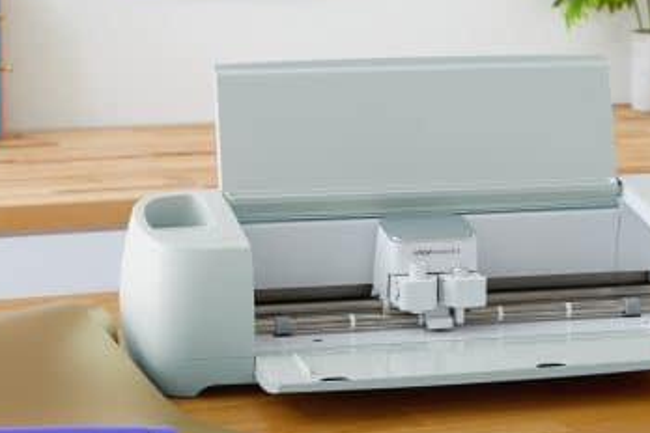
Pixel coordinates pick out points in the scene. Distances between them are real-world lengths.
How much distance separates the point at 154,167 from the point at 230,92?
1.53 meters

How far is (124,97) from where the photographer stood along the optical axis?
3890 mm

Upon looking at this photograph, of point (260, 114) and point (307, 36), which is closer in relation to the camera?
point (260, 114)

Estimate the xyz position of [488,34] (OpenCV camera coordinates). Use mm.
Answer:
(366, -408, 4100)

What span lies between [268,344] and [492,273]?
0.28 m

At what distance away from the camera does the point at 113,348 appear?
1.92 m

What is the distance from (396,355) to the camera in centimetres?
193

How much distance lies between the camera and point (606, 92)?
2.06m

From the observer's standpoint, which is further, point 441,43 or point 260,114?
point 441,43

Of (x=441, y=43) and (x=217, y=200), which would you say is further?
(x=441, y=43)

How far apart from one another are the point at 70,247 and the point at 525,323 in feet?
4.37

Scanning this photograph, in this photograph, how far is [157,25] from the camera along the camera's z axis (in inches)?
152

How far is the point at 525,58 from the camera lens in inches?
81.2

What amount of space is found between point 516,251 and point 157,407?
0.48 meters

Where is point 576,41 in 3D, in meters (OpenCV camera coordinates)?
(0.57, -0.40, 4.18)

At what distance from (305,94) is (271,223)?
14cm

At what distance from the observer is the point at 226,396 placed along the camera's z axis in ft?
6.20

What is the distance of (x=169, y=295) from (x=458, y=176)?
14.7 inches

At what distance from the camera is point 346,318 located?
1.98 m

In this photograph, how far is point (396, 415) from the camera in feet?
6.08

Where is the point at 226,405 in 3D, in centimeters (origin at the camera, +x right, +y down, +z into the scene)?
(-10, 19, 186)
